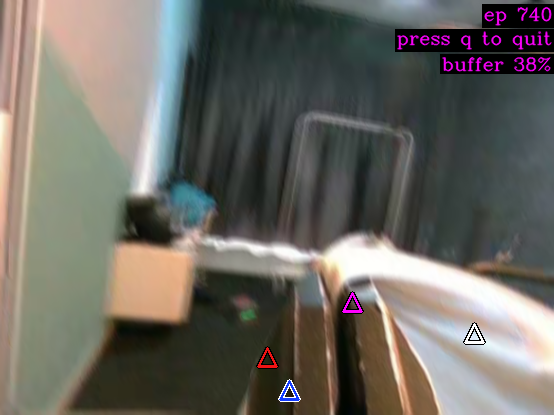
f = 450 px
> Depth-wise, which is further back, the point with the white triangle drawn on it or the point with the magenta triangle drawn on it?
The point with the white triangle drawn on it
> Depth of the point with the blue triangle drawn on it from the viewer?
7.0 cm
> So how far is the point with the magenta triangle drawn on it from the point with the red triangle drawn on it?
2.0 cm
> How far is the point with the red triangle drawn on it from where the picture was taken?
8.0 cm
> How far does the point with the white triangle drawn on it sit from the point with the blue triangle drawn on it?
6.9 cm
